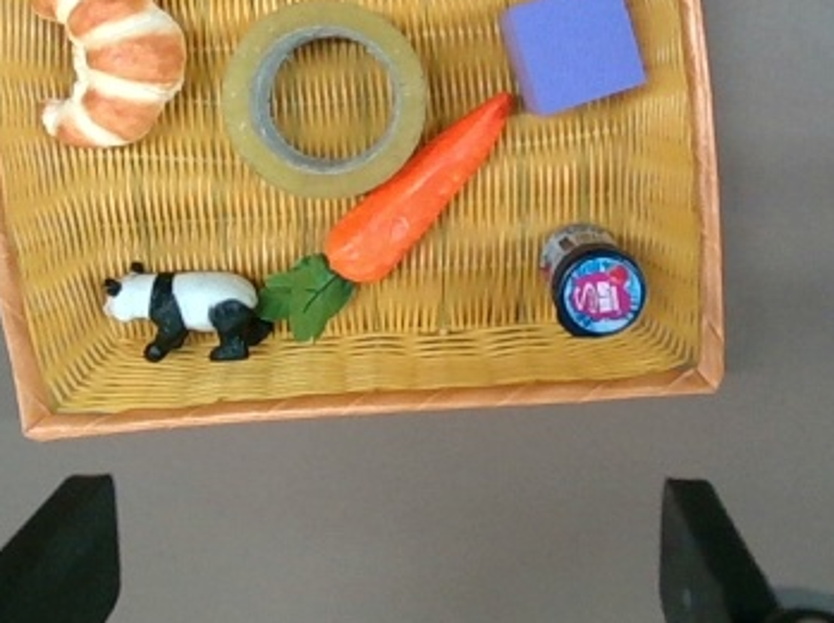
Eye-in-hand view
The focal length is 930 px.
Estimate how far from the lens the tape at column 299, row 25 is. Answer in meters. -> 0.503 m
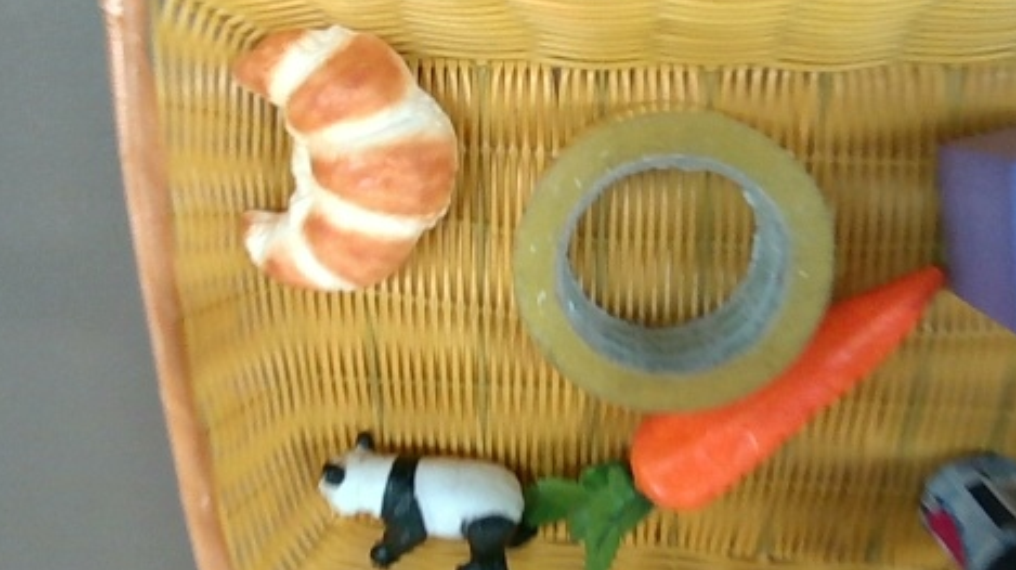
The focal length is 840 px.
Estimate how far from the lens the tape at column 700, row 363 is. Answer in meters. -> 0.316 m
